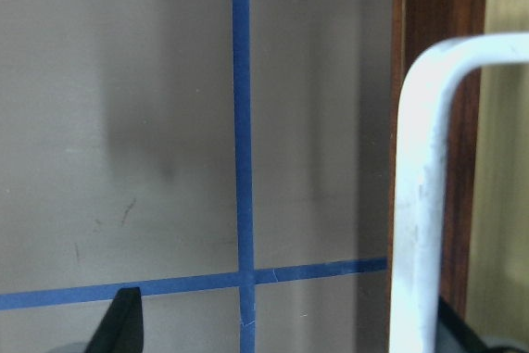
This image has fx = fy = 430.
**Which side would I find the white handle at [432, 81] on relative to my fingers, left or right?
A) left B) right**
B

